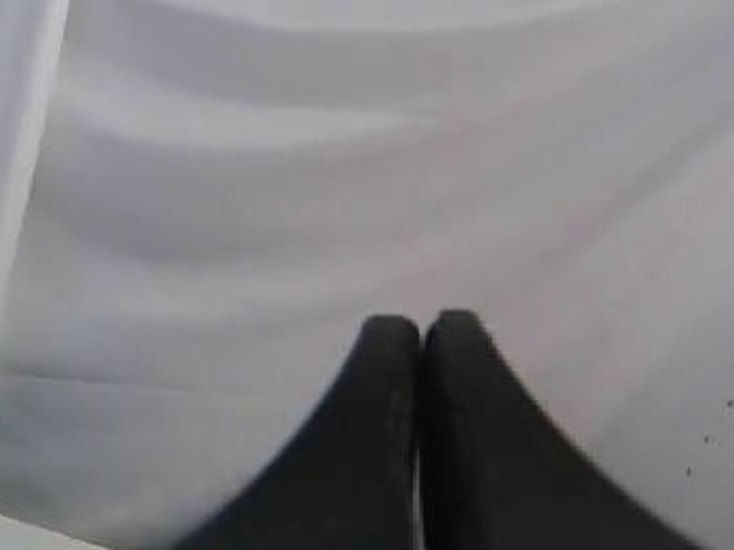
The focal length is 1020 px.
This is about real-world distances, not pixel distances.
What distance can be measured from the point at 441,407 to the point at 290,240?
761mm

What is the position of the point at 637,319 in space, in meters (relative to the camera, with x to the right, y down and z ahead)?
(0.227, 0.038, 0.866)

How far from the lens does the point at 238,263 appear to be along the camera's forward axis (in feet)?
2.81

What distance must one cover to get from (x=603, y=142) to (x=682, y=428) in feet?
0.82

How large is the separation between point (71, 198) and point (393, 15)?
299 mm

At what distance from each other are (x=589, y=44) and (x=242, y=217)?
1.056 ft

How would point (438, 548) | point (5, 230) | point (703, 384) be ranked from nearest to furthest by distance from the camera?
point (438, 548) → point (5, 230) → point (703, 384)

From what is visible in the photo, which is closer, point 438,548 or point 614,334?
point 438,548

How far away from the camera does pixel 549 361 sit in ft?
2.85

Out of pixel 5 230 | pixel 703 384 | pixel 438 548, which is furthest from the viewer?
pixel 703 384

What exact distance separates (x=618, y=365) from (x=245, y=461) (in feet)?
1.04

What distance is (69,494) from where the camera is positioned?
0.87 metres

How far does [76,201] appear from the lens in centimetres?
84.0

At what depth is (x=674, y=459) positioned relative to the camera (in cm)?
88.2

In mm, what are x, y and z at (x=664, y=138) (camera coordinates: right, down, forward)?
(253, -115, 857)

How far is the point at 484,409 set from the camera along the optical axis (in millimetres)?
94

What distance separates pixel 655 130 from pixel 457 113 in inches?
6.75

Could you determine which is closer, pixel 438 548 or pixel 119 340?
pixel 438 548

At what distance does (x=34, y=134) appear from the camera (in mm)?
797

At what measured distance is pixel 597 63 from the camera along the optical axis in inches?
33.12

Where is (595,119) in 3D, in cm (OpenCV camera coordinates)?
(19.3, -13.1, 85.1)

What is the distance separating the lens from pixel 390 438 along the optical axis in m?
0.09
